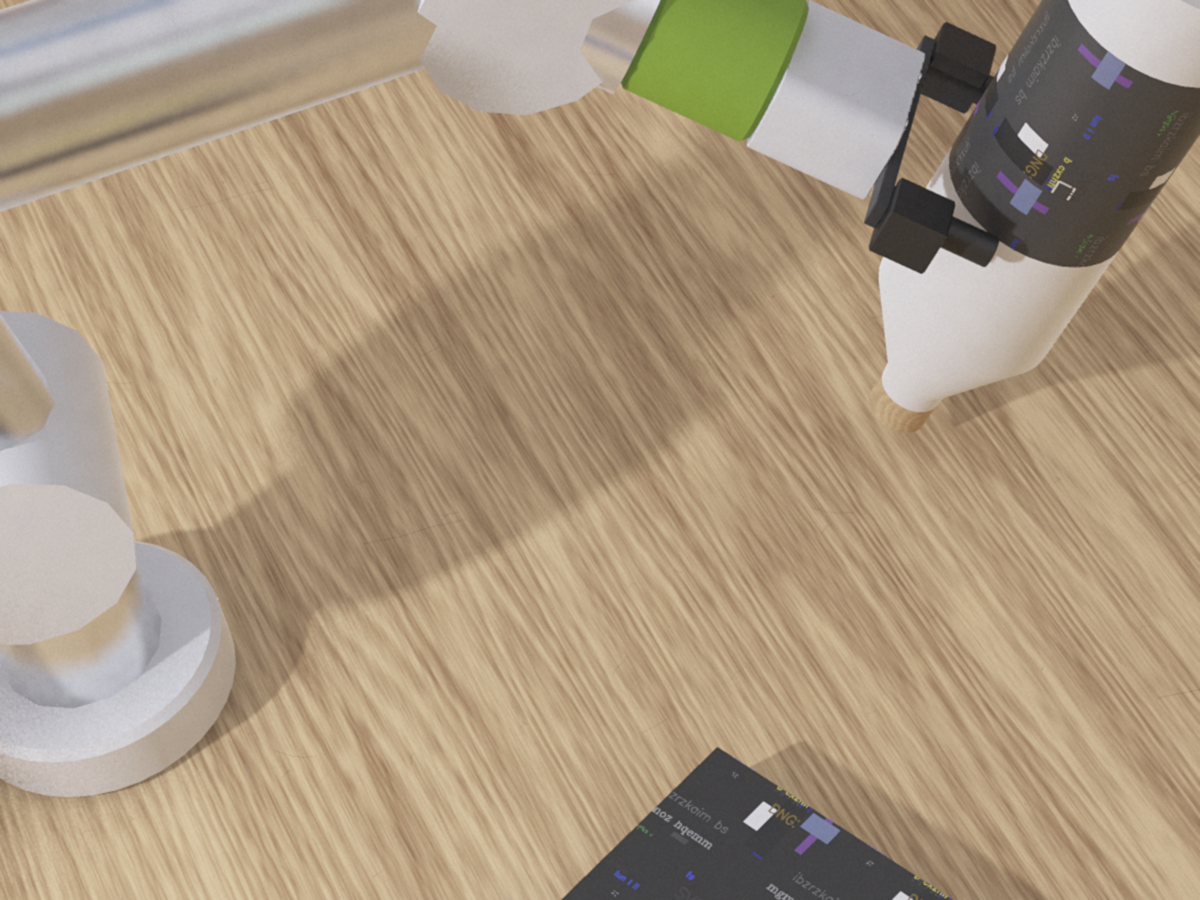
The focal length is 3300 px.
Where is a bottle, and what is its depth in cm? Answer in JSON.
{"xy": [1042, 194], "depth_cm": 141.6}
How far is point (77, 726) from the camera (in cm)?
151.1
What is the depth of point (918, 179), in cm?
171.1
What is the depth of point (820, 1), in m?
1.82
